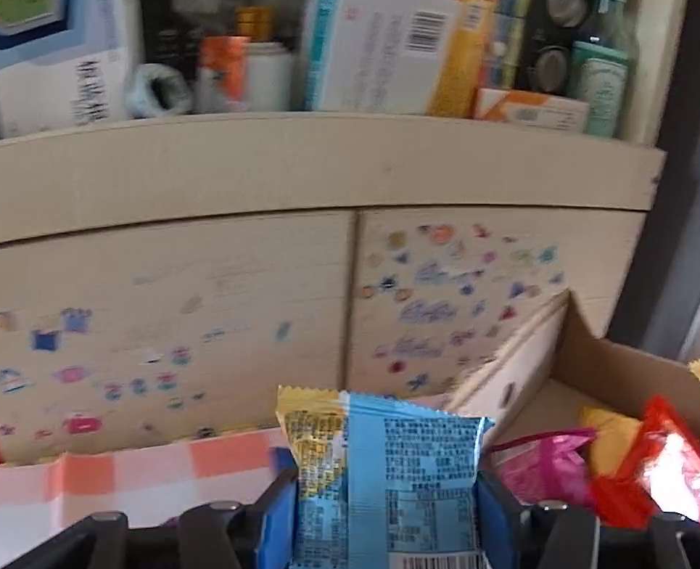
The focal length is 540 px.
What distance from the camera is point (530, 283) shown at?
1.341 ft

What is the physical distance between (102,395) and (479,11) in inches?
13.99

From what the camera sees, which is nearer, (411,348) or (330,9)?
(330,9)

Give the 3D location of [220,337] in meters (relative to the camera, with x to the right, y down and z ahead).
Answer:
(-0.084, 0.033, 0.338)

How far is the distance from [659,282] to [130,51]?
1.685 ft

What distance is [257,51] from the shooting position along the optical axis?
0.297 metres

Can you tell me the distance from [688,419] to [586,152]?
0.706ft

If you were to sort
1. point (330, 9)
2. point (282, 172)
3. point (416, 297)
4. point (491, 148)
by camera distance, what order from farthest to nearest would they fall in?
1. point (416, 297)
2. point (491, 148)
3. point (282, 172)
4. point (330, 9)

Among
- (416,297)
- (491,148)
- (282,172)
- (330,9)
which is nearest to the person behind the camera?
(330,9)

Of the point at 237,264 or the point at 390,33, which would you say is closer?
the point at 390,33

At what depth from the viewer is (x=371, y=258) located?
349 mm

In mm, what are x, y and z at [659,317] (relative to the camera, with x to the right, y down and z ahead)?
(323, 27, 497)

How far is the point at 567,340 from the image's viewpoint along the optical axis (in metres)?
0.394

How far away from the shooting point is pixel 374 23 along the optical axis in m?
0.277

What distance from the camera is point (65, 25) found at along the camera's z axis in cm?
24.1

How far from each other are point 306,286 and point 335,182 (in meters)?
0.070

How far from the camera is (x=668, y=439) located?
0.802 ft

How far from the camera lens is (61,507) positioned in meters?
0.279

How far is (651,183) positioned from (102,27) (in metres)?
0.421

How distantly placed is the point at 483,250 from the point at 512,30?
18.4 cm

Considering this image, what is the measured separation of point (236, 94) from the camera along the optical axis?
0.971 ft

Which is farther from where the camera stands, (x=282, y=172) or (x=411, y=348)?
(x=411, y=348)

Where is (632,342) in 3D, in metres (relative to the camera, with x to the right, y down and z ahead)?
(0.311, 0.057, 0.534)
